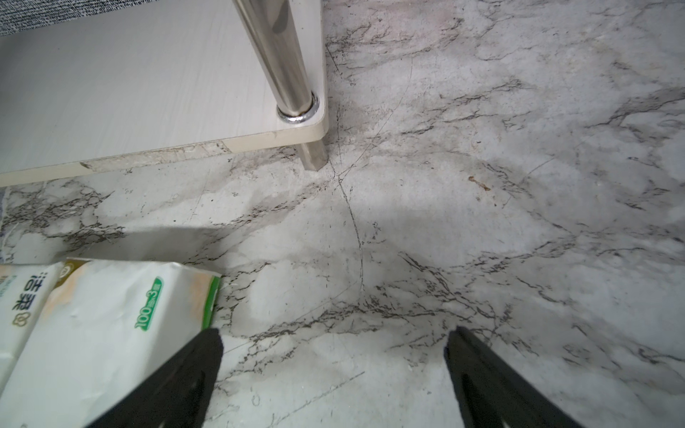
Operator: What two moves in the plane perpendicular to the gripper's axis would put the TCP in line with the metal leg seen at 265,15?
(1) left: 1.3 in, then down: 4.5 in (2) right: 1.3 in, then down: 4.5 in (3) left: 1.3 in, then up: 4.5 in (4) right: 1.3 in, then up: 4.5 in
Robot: (3)
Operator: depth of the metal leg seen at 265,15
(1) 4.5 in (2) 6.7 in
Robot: (1)
